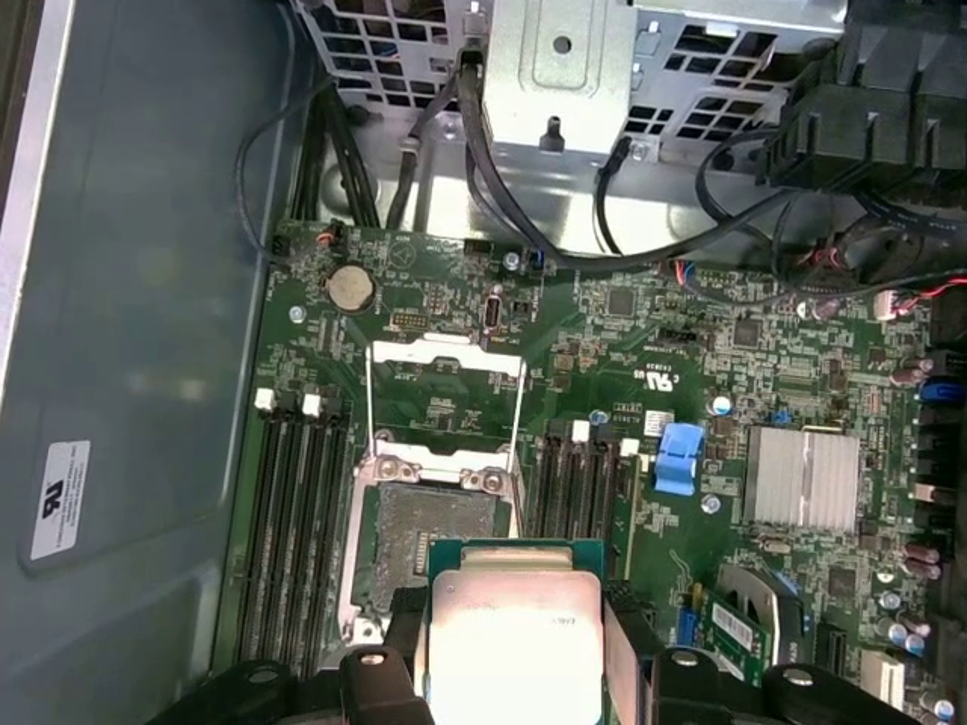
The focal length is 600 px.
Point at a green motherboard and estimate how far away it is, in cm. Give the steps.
Pixel: (623, 355)
Edges: (243, 443), (912, 514)
Apparent span = sqrt((912 - 243)**2 + (514 - 443)**2) = 673 px
Physical span ~ 29.9 cm
Distance = focal length * physical span / apparent span = 600 * 29.9 / 673 = 26.7 cm
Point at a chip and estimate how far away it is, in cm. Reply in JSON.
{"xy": [623, 298], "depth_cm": 27.4}
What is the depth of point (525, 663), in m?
0.145
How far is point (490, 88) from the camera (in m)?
0.197
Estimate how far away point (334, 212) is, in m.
0.294
